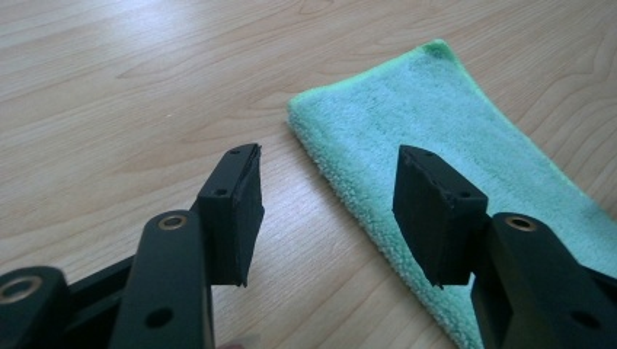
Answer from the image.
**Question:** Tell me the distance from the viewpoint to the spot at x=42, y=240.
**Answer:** 5.1 inches

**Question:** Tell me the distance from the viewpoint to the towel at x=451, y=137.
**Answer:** 7.2 inches

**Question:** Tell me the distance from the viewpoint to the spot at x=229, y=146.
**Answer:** 6.5 inches

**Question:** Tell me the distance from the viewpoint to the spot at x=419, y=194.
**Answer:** 3.2 inches

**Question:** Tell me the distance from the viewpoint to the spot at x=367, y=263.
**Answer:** 5.9 inches

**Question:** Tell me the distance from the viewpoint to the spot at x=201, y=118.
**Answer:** 6.7 inches

